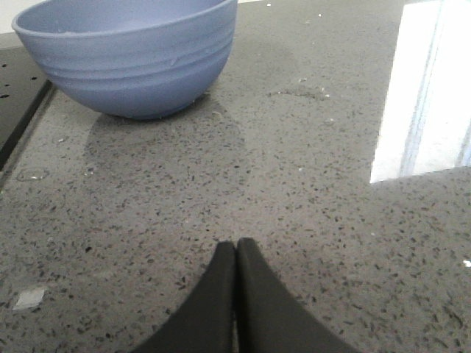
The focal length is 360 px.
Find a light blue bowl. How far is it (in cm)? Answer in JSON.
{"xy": [132, 52], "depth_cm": 19.8}
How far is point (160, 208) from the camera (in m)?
0.188
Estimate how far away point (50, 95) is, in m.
0.316
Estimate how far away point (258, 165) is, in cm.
21.1
